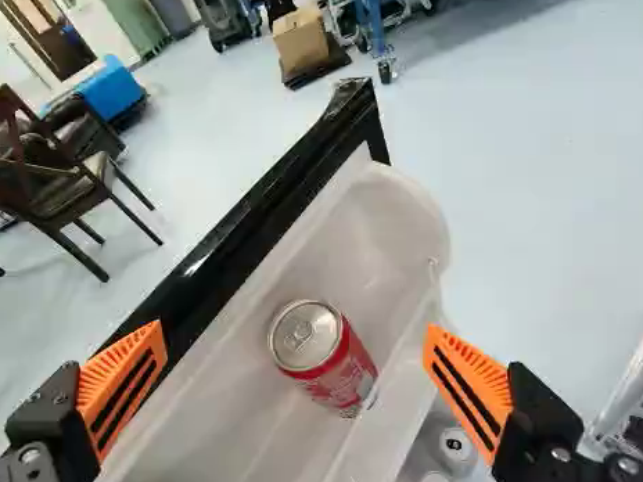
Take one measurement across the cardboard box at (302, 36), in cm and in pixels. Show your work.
Real size: about 35.5 cm
Edges: (276, 45), (323, 31)
Apparent size = sqrt((323 - 276)^2 + (45 - 31)^2) = 49 px
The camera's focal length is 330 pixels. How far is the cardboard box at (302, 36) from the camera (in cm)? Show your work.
Depth = focal length * real size / apparent size = 330 * 35.5 / 49 = 239.1 cm
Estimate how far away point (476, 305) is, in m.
0.954
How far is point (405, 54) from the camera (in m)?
2.196
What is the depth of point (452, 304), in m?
0.983
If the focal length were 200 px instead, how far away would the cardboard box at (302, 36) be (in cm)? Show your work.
Depth = focal length * real size / apparent size = 200 * 35.5 / 49 = 144.9 cm
